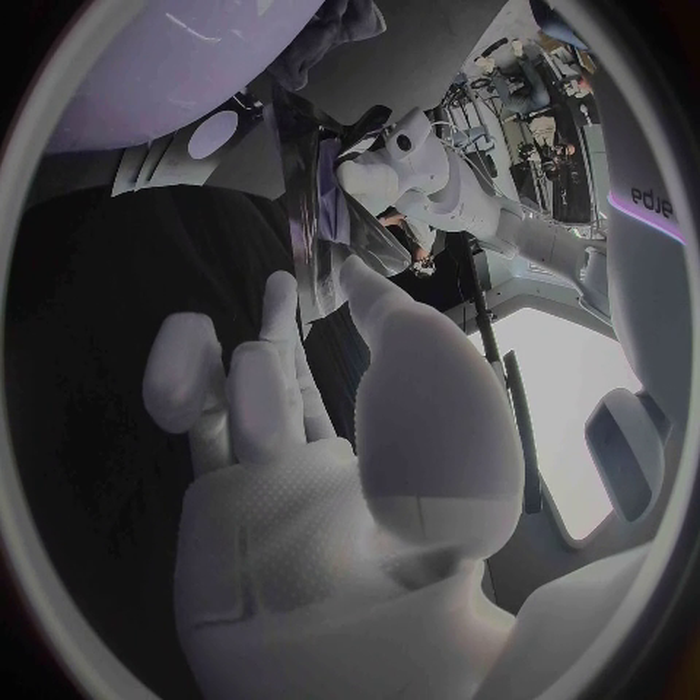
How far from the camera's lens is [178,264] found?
1.536 feet

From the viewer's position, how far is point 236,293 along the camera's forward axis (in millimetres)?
700

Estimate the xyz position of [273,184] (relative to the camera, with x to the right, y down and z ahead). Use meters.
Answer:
(-0.200, -0.373, 0.462)

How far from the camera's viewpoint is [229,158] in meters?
0.259

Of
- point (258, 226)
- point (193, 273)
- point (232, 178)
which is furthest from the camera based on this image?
point (258, 226)

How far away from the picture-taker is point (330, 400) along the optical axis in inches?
48.50

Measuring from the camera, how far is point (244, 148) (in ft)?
0.863

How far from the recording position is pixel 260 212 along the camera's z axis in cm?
99.6

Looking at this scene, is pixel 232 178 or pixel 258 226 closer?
pixel 232 178

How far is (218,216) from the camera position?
2.187ft

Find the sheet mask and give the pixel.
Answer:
(314, 212)

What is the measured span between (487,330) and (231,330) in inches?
34.61

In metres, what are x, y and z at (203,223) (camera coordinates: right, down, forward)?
(-0.541, -0.387, 0.585)

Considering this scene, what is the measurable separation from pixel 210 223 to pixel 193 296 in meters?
0.297

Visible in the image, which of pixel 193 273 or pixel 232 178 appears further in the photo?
pixel 193 273

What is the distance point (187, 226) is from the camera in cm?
51.2

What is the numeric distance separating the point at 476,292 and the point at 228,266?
0.933 metres

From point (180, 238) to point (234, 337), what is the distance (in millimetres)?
344
